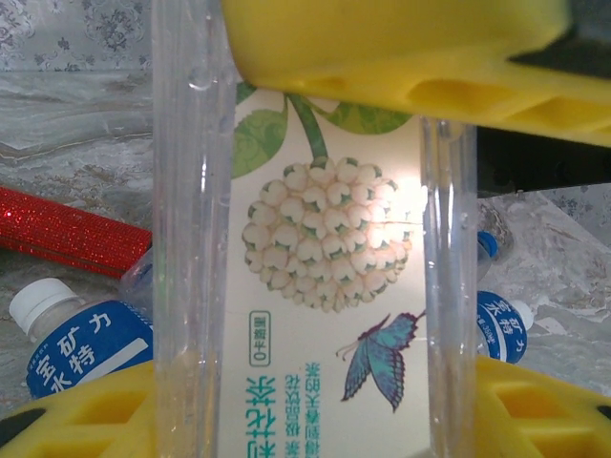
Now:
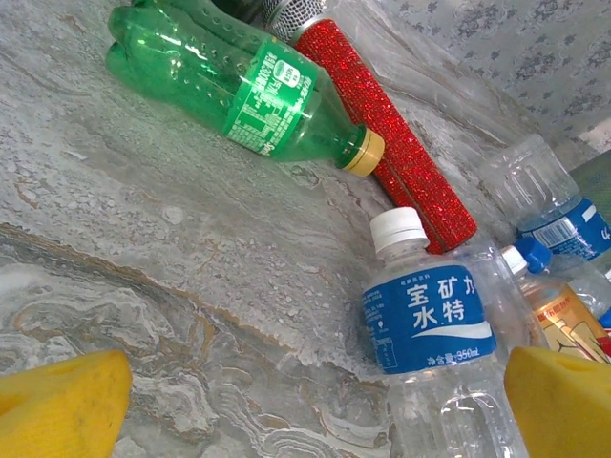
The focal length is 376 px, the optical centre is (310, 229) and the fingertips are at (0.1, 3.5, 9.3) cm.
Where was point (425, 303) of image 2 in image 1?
[54, 373]
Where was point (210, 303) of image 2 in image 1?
out of view
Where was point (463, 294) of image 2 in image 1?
[90, 336]
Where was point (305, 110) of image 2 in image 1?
out of view
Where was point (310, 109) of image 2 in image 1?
out of view
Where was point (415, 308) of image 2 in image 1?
[49, 382]
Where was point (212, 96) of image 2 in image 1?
out of view
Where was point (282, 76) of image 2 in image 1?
out of view
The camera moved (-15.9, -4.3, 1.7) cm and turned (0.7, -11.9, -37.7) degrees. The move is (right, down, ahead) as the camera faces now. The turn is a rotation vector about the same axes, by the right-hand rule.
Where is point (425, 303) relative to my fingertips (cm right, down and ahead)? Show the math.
In image 1: (54, 373)
Lens distortion: small
Corrected for the turn = (54, 373) rotated by (-0.7, 11.9, 37.7) degrees = (121, 218)
Disparity in x = 121 − 425 = -304 px
Pixels from centre = 121 − 310 = -189 px
Depth = (focal length × move right − pixels from centre × move ahead) ÷ disparity = (376 × (-15.9) − (-189) × 1.7) ÷ (-304) = (-5978.4 − (-321.3)) ÷ (-304) = -5657.1 ÷ (-304) = 18.6 cm
Right of the camera = (x − centre x) × depth ÷ focal length = (425 − 310) × 18.6 ÷ 376 = 5.7 cm
Down from the camera = (y − centre y) × depth ÷ focal length = (303 − 229) × 18.6 ÷ 376 = 3.7 cm
From the fingertips = (right, down, depth) − fingertips = (5.7, 3.7, 18.6) − (0.1, 3.5, 9.3) = (5.6, 0.2, 9.3) cm
Would closing now pinch that exact spot? no
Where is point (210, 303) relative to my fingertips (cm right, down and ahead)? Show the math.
In image 1: out of view, so can't triangulate
Depth by eye ≈ 18.6 cm
Right of the camera = (x − centre x) × depth ÷ focal length = (210 − 310) × 18.6 ÷ 376 = -4.9 cm
Down from the camera = (y − centre y) × depth ÷ focal length = (303 − 229) × 18.6 ÷ 376 = 3.7 cm
From the fingertips = (right, down, depth) − fingertips = (-4.9, 3.7, 18.6) − (0.1, 3.5, 9.3) = (-5.0, 0.2, 9.3) cm
Would closing now pinch that exact spot? no
